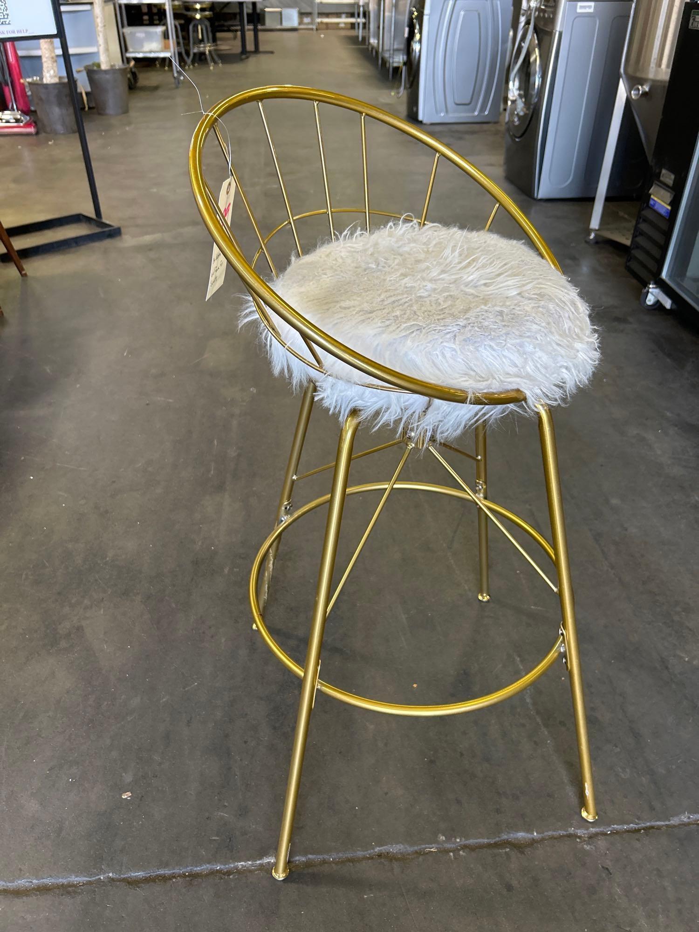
Find the distance between the round gold backrest hoop and the camera. (in cm)
=> 97 centimeters
Find the distance between the white paper price tag and the camera. (in cm)
=> 110 centimeters
Find the distance between the gold spindle back rod at (279, 179) and the camera. (in cm)
=> 129 centimeters
Find the distance between the lower gold support ring at (378, 702) and the camera. (in cm)
=> 122 centimeters
